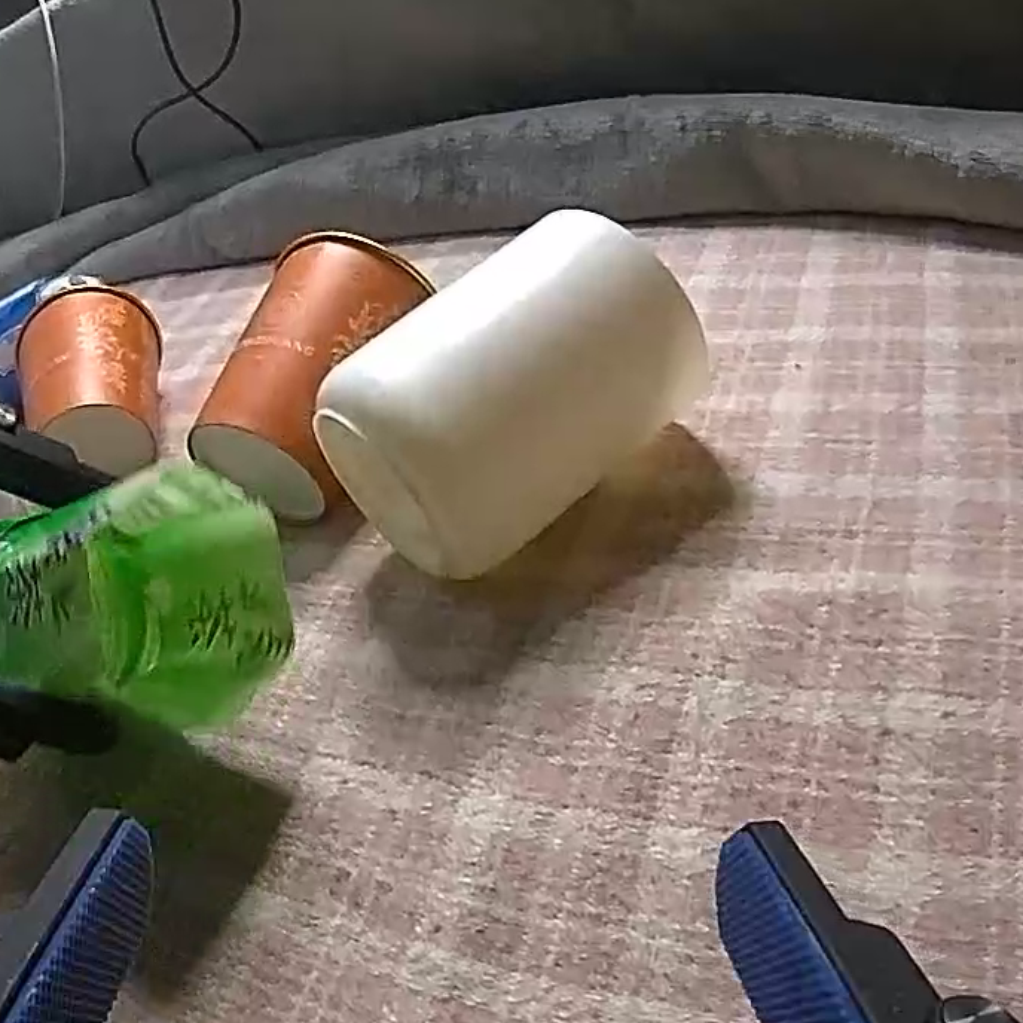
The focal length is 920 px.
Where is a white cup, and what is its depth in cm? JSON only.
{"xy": [475, 418], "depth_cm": 22.1}
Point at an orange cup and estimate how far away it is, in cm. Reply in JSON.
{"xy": [86, 351], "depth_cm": 35.3}
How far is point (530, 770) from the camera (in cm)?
21.1
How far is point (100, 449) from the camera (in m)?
0.348
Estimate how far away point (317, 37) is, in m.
0.421
